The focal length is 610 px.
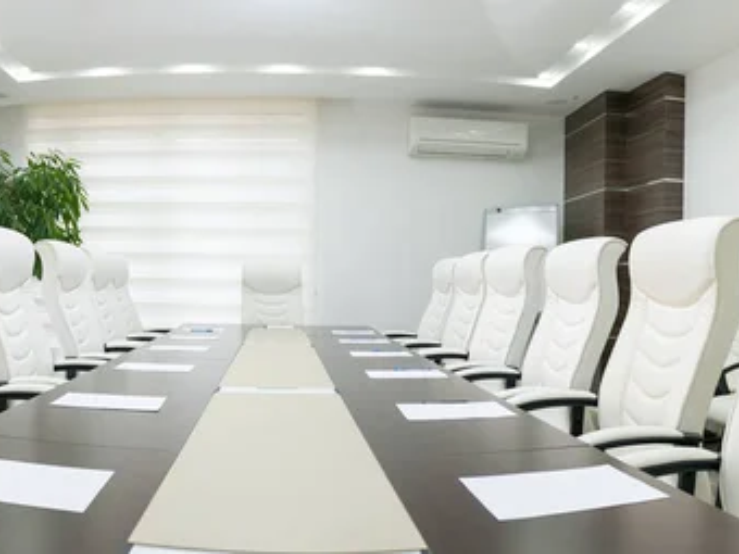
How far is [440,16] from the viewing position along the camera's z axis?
417 cm

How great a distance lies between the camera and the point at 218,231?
19.7 feet

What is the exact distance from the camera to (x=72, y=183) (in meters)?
5.05

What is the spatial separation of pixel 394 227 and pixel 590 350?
4.04 metres

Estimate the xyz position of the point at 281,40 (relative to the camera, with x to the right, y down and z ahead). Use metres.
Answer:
(-0.67, -1.76, 4.46)

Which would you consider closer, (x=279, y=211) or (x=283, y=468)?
(x=283, y=468)

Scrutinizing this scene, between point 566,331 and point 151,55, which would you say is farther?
point 151,55

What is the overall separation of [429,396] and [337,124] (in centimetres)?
484

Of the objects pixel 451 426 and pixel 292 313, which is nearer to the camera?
pixel 451 426

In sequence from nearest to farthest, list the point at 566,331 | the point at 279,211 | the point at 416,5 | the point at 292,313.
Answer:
the point at 566,331 → the point at 416,5 → the point at 292,313 → the point at 279,211

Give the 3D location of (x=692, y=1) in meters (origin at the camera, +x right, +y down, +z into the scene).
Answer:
(1.96, -1.69, 3.95)

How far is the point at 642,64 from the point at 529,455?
15.6 feet

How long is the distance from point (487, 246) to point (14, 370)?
4.72 metres

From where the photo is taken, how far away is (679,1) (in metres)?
3.94

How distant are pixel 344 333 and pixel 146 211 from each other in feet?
10.2

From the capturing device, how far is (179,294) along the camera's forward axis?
6.00 meters

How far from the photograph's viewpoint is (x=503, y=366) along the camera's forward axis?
9.53 ft

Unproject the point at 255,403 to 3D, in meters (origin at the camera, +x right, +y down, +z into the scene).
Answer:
(-0.29, 0.31, 1.48)

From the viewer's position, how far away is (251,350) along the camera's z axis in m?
2.63

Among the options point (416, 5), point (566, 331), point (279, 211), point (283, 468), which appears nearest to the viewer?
point (283, 468)

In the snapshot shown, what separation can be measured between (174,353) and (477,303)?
1.93 m

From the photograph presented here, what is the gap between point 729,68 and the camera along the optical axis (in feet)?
16.1

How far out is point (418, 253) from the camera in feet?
20.6
